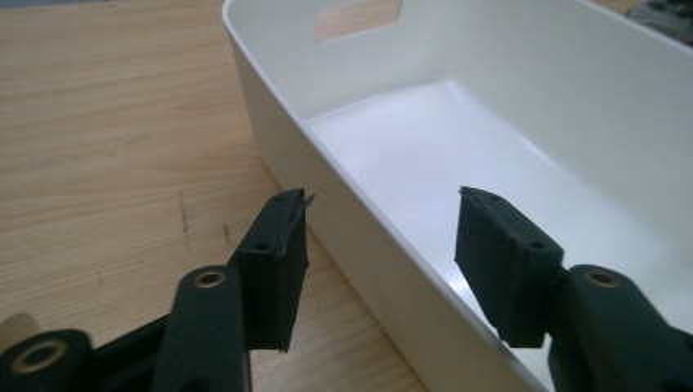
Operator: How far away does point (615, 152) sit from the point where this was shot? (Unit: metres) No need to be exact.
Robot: 0.22 m.
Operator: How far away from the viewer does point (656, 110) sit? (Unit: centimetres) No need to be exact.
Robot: 20 cm.
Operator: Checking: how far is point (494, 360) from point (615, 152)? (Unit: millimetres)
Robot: 204 mm.
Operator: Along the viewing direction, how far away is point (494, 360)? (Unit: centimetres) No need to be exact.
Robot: 8 cm.
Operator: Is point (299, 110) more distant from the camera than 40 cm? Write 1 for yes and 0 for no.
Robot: 0
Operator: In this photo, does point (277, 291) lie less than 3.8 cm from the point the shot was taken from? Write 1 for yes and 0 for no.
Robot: 0
